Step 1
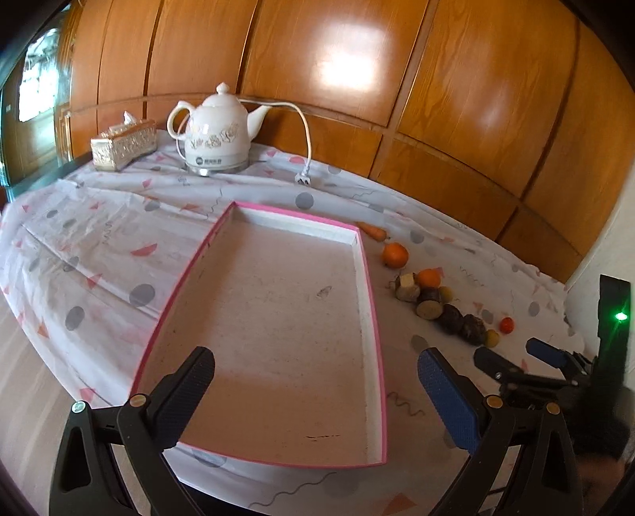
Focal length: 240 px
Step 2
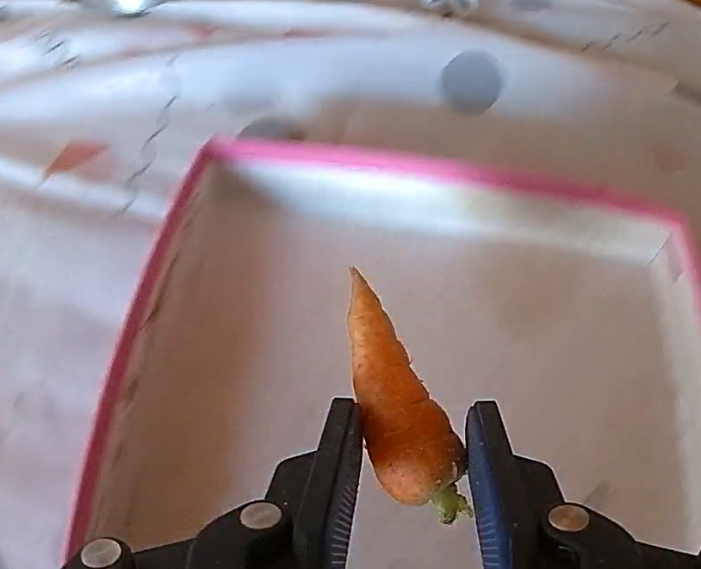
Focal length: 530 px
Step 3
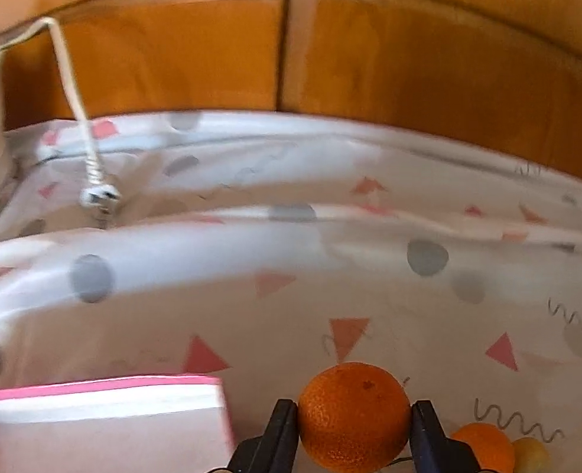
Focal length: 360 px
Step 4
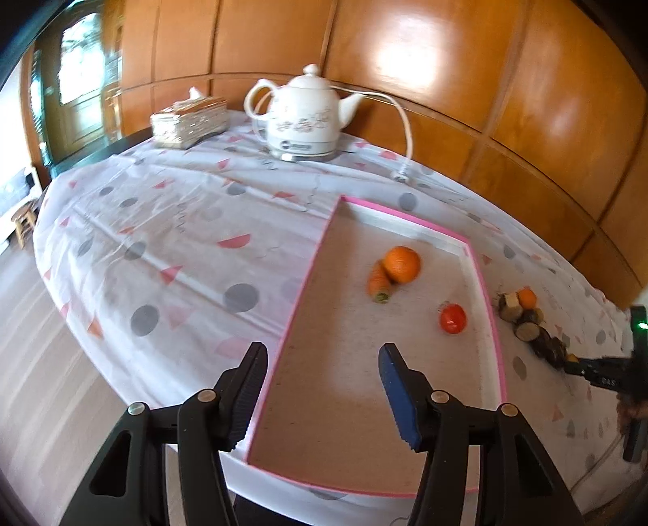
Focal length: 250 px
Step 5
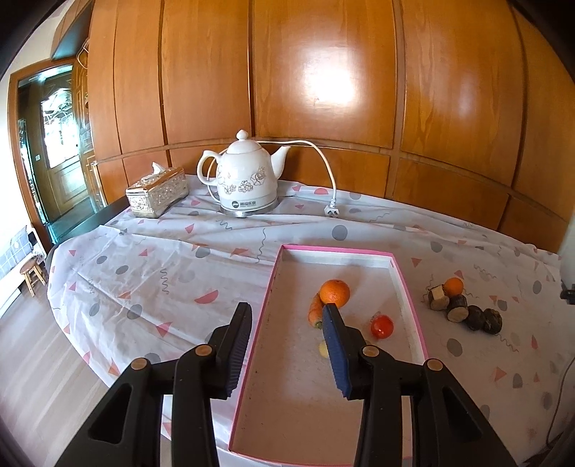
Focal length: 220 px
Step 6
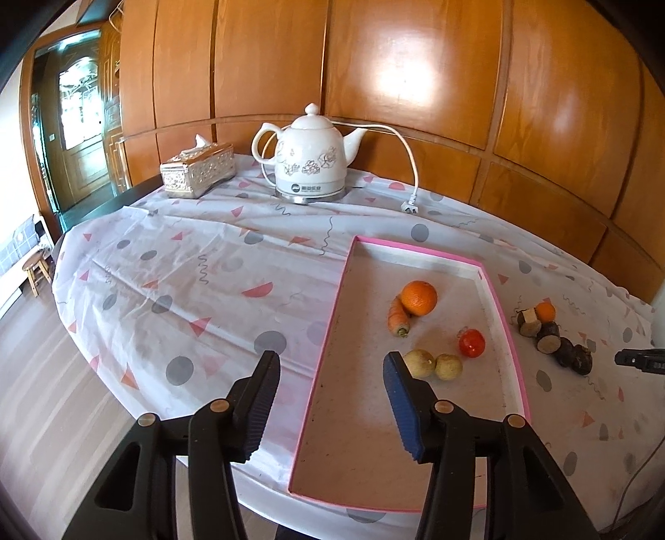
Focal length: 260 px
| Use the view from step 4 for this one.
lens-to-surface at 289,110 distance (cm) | 36.7 |
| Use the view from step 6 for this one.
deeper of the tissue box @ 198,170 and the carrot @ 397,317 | tissue box |
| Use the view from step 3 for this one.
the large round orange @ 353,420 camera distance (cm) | 9.8 |
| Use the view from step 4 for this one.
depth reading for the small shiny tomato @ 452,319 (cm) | 21.1 |
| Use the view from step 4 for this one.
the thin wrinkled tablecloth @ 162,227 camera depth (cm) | 26.2 |
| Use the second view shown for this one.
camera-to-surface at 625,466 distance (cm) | 15.3 |
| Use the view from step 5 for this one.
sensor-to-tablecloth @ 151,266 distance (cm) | 37.0 |
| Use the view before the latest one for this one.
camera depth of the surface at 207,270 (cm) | 35.8 |
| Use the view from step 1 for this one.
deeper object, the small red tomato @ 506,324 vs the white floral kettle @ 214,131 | white floral kettle |
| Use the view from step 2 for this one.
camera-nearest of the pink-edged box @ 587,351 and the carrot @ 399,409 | carrot |
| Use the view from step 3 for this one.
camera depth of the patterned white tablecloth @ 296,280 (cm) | 22.7 |
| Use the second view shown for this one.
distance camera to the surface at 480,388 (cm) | 16.8 |
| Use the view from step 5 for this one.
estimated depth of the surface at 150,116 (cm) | 61.9 |
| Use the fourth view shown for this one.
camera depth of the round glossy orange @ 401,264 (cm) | 23.4 |
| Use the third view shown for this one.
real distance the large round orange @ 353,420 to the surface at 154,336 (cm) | 13.6 |
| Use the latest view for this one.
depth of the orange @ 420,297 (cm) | 25.1 |
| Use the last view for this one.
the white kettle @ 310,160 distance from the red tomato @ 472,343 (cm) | 39.7 |
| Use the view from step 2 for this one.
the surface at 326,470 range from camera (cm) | 8.7 |
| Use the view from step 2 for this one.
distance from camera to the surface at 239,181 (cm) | 19.3 |
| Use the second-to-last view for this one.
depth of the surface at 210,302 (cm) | 30.0 |
